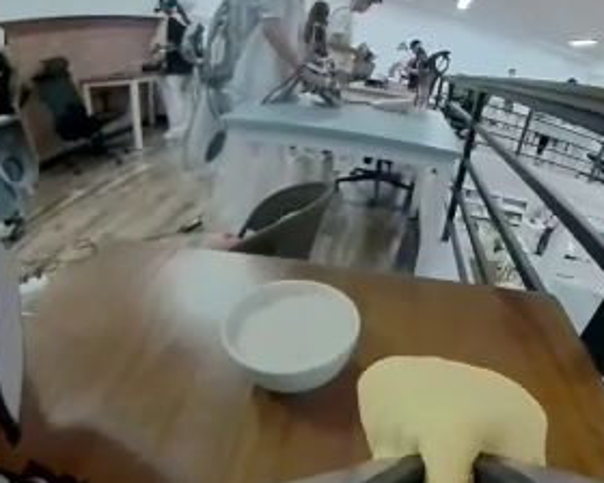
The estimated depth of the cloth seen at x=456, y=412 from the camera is 95 mm.
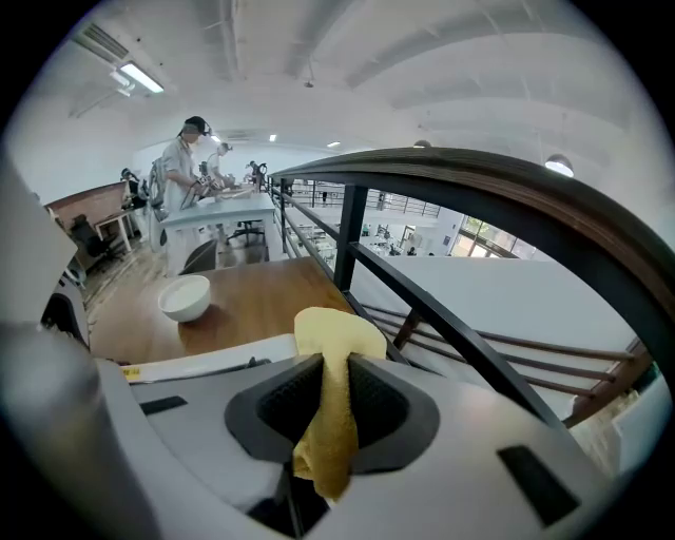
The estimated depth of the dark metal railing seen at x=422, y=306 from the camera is 259 mm.
